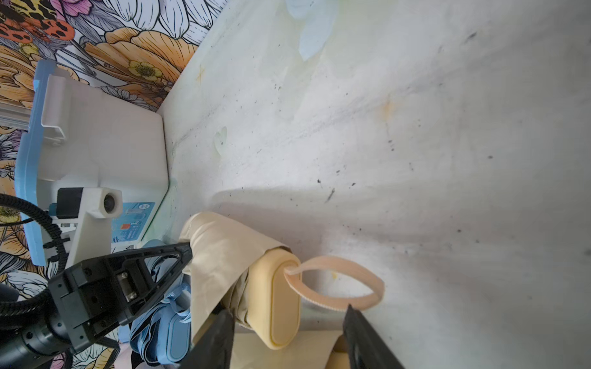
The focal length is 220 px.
proximity winner the surface at (443,274) vs the surface at (147,345) = the surface at (443,274)
depth reading for the surface at (38,233) = 33.6cm
greater camera distance (the surface at (130,310), the surface at (209,141)) = the surface at (209,141)
